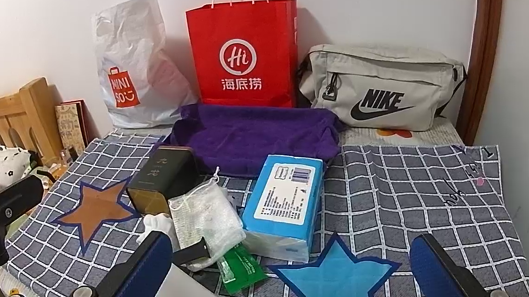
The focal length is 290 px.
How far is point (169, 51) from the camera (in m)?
0.718
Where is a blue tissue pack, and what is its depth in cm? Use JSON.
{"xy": [279, 217], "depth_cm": 35.2}
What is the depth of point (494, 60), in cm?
57.8
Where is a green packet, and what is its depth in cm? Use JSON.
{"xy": [240, 269], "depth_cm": 32.2}
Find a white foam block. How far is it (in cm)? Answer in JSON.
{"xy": [181, 294], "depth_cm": 26.9}
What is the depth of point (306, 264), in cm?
35.5
